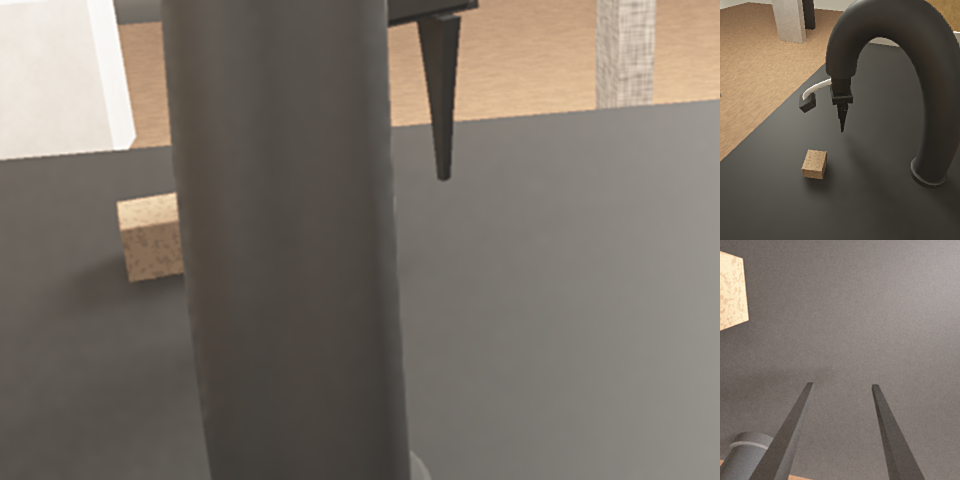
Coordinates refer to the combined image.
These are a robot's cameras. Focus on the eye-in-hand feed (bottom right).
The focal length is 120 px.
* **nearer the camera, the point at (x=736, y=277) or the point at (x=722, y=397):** point at (x=736, y=277)
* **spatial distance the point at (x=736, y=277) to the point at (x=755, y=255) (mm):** 24
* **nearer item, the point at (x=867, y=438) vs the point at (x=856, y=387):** point at (x=856, y=387)
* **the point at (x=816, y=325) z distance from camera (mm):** 128
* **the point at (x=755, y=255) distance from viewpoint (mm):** 100
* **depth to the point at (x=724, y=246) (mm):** 98
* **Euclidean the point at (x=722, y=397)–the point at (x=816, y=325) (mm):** 194
